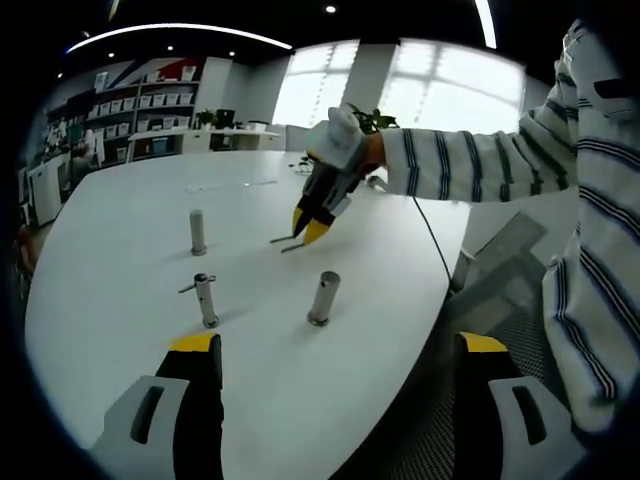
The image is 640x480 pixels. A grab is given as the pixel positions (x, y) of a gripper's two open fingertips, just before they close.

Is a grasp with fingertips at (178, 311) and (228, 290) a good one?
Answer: Yes

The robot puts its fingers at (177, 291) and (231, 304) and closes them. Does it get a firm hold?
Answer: Yes

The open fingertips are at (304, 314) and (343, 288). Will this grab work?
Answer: Yes

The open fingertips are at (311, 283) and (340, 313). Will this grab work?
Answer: Yes

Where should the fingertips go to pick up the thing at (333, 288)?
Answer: [[305, 292], [342, 304]]

